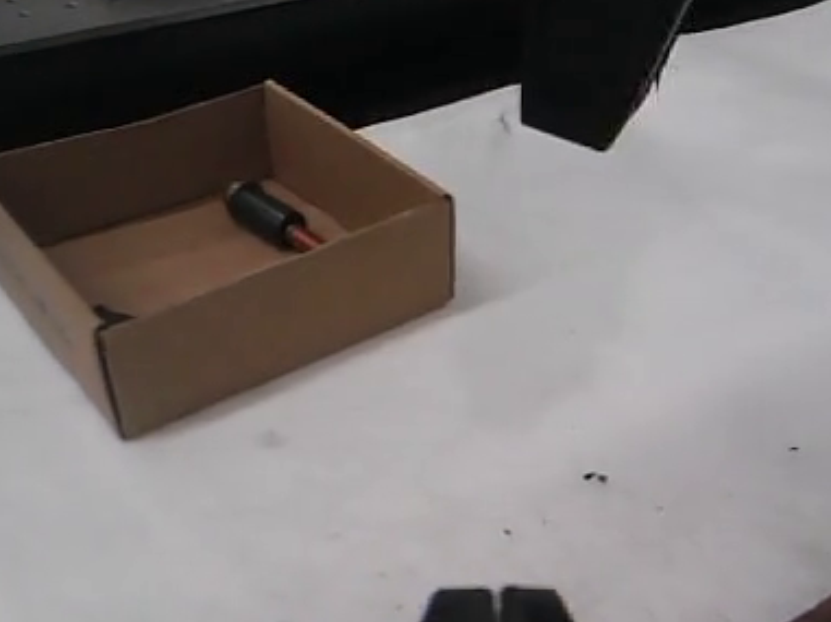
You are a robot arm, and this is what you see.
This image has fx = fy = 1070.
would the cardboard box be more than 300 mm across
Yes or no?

no

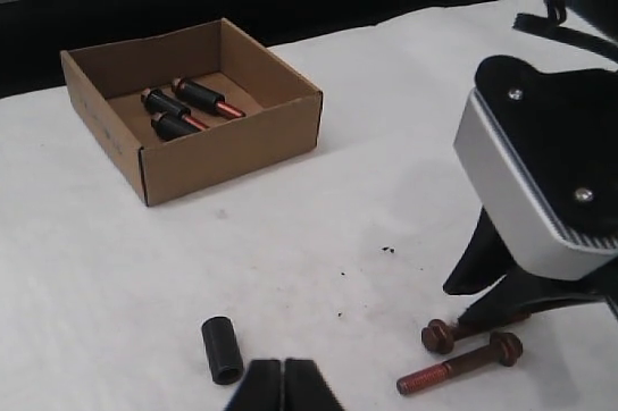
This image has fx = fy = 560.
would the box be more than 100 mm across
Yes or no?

yes

